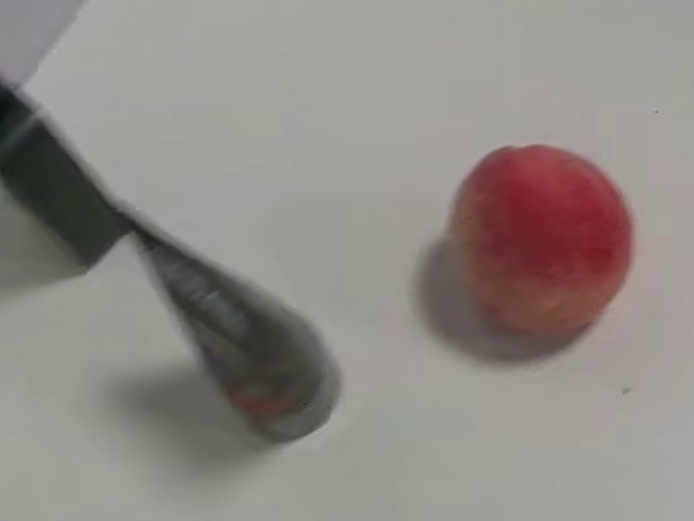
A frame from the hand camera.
- the peach seen at (x=539, y=236) camera distance (cm): 38.3
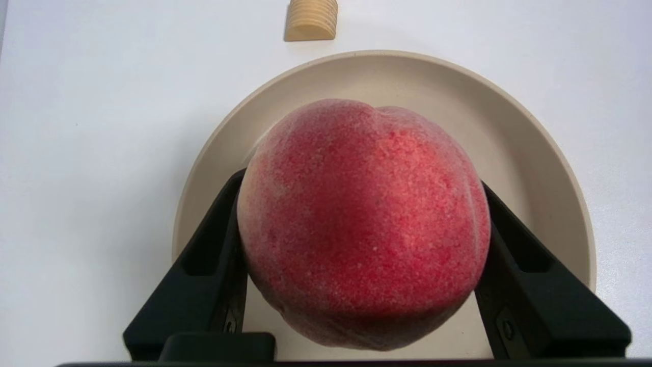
- the peach seen at (x=364, y=225) camera distance (cm): 6.7
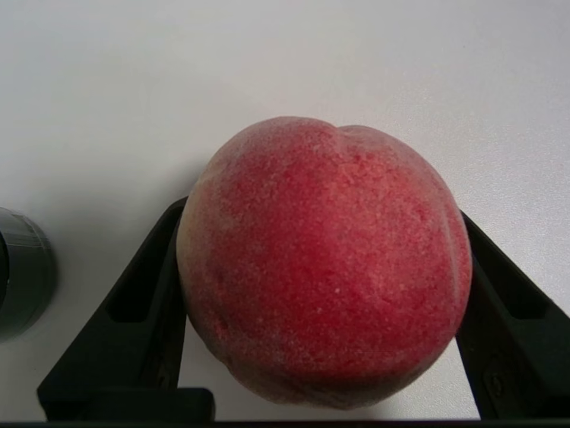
- the red-pink peach seen at (x=323, y=262) camera distance (cm): 6.7
